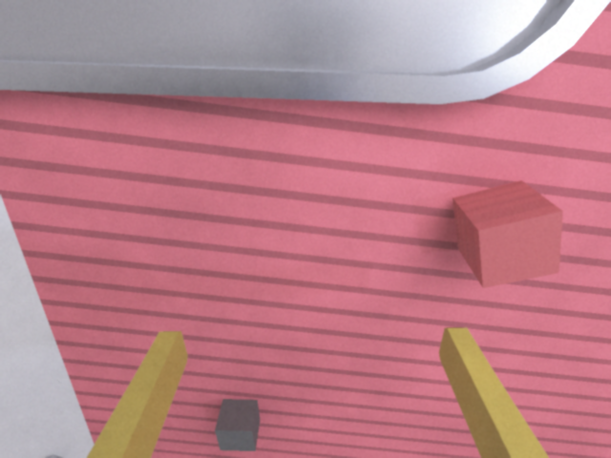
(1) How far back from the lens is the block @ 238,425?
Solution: 18.8 centimetres
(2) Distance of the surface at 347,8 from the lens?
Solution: 9.9 centimetres
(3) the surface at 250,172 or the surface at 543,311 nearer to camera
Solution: the surface at 250,172
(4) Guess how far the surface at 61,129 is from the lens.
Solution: 12.3 centimetres
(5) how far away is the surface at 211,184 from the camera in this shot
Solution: 13.2 centimetres
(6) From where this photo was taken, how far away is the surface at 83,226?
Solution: 14.4 centimetres
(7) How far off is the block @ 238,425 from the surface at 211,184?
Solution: 13.7 centimetres
